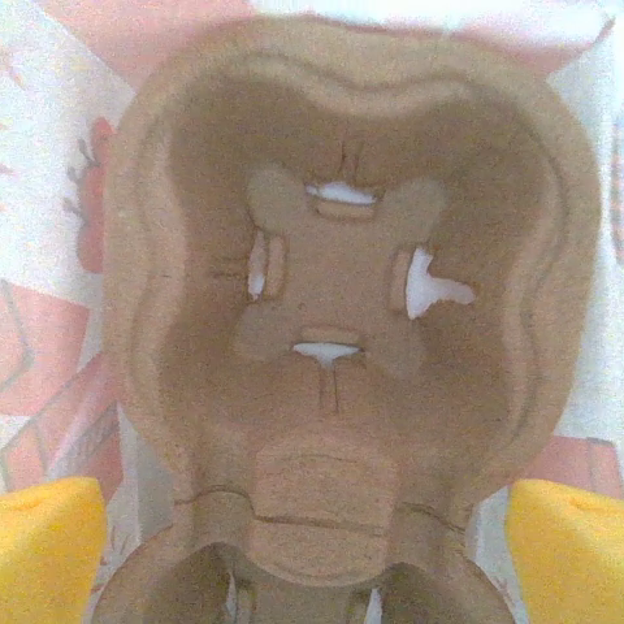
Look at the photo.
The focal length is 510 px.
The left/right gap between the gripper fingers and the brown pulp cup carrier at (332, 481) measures 7 mm to the right.
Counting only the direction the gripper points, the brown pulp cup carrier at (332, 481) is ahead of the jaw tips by 23 mm.
